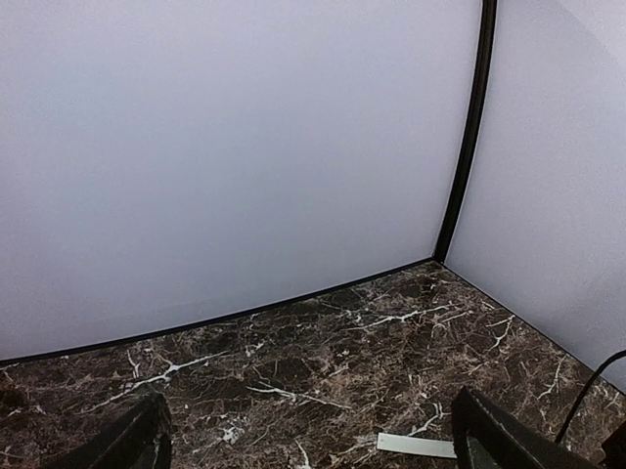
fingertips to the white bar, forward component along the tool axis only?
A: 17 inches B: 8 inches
B

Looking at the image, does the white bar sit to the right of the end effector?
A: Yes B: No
A

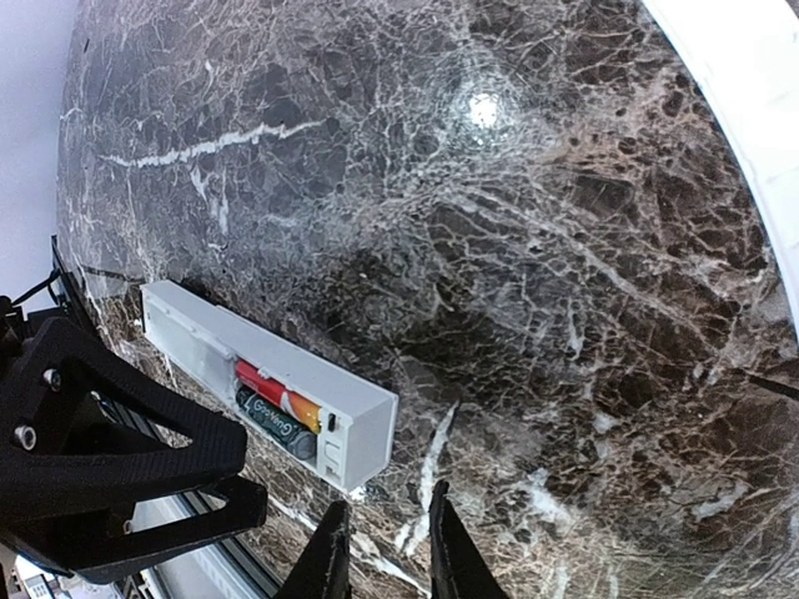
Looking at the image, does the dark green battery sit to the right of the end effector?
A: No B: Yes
A

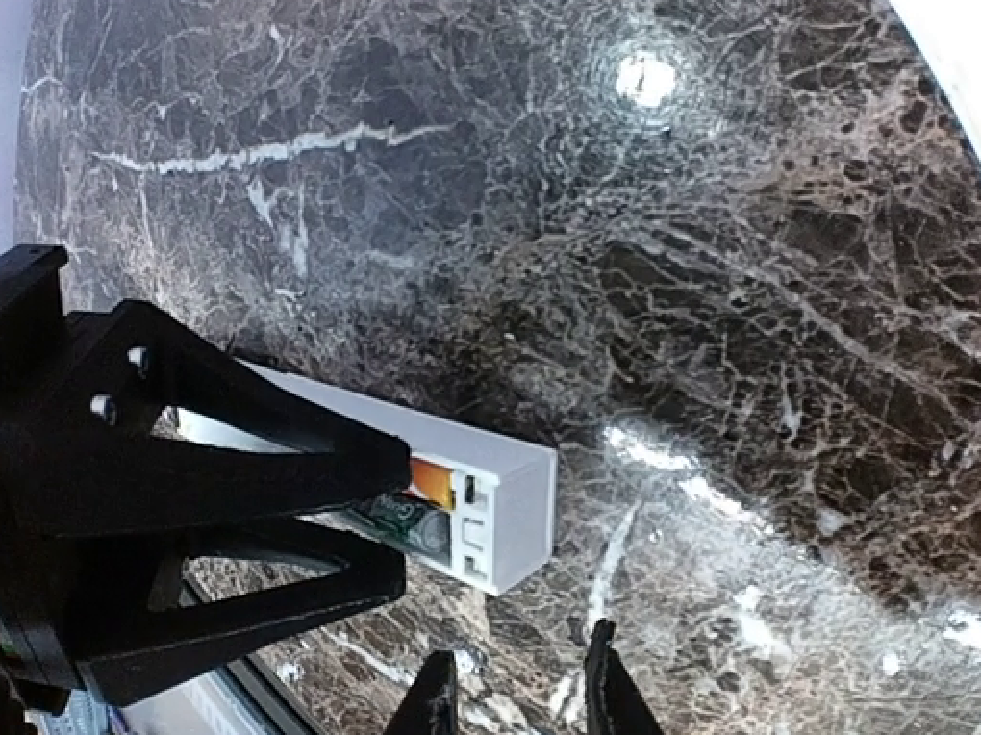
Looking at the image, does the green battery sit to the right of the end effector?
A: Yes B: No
B

